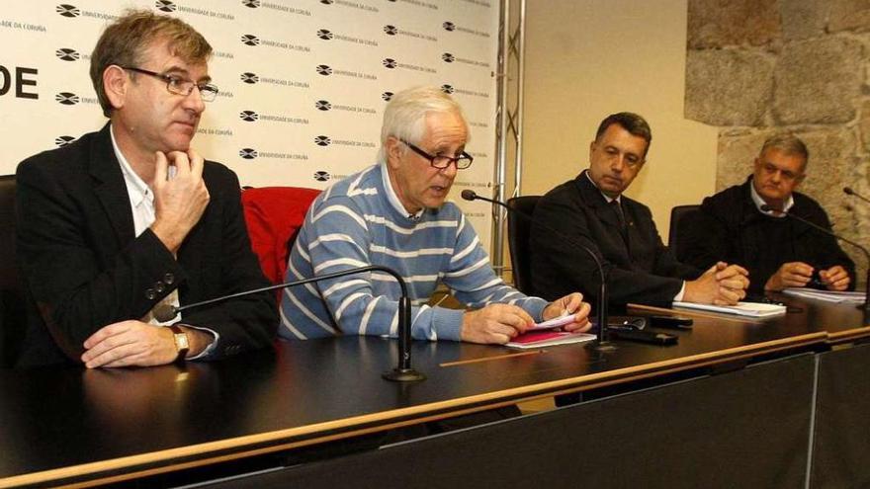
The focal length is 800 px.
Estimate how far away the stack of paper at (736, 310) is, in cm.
254.5
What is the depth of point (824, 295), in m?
3.033
